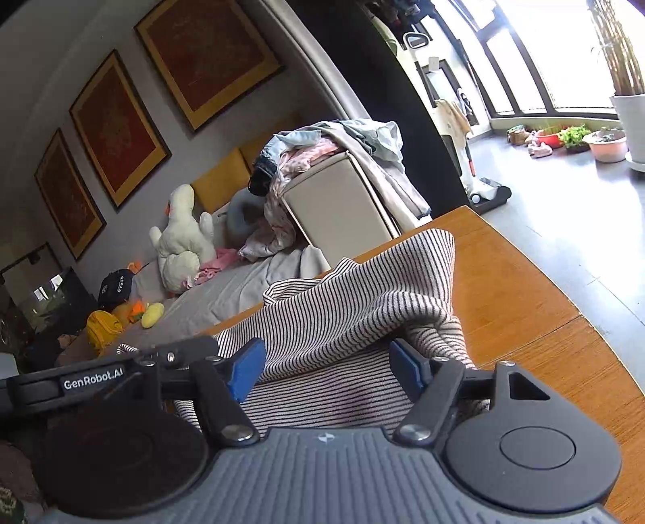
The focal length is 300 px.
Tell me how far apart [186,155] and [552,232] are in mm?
2063

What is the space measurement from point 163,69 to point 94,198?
1180 millimetres

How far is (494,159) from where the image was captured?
7.340 feet

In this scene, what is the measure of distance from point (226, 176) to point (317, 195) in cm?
98.8

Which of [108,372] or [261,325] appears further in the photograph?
[261,325]

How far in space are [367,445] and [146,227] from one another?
2302 millimetres

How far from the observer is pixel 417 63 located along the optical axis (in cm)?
133.9

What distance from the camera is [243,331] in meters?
0.310

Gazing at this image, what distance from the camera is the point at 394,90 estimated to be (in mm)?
1113

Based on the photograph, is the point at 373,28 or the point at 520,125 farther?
the point at 520,125

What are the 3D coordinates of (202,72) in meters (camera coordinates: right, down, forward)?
(-0.762, -1.241, 1.424)

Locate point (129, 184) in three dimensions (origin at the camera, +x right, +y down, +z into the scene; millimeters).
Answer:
(-1432, -662, 1778)

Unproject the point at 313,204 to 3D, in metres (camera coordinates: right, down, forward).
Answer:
(-0.039, -0.206, 0.861)

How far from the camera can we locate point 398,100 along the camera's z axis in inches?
44.51

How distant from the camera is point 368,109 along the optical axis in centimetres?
114.1

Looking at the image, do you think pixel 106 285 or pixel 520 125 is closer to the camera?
pixel 106 285

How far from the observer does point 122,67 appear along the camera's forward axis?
4.623ft

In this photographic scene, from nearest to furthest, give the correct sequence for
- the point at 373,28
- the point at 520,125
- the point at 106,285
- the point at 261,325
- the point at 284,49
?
1. the point at 261,325
2. the point at 373,28
3. the point at 284,49
4. the point at 106,285
5. the point at 520,125

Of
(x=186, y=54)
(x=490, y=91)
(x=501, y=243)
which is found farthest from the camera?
(x=490, y=91)

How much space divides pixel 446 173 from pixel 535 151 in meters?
1.297

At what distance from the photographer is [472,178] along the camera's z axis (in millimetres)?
1545

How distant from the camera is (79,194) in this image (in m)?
1.853

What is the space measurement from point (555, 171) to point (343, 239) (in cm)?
162.0
